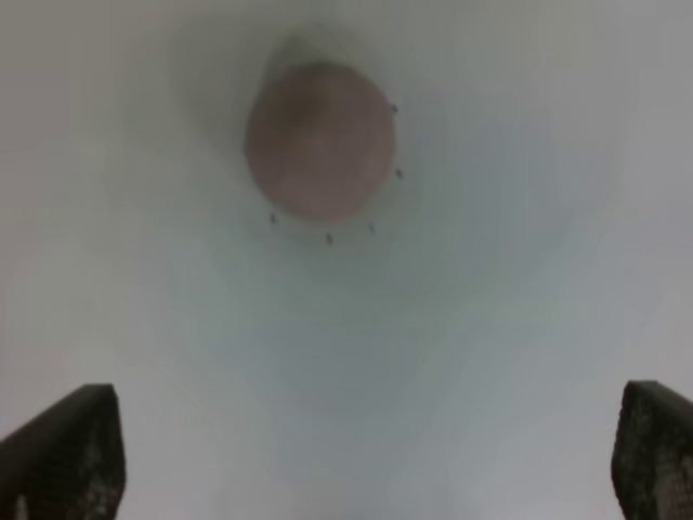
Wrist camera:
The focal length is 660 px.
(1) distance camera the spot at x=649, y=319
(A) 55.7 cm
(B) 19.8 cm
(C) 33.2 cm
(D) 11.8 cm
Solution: (C) 33.2 cm
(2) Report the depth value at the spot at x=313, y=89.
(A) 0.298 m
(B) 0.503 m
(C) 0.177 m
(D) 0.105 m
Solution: (A) 0.298 m
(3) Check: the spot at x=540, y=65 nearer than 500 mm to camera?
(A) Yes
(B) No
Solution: (A) Yes
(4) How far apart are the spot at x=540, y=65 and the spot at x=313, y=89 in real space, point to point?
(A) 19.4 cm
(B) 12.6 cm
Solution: (B) 12.6 cm
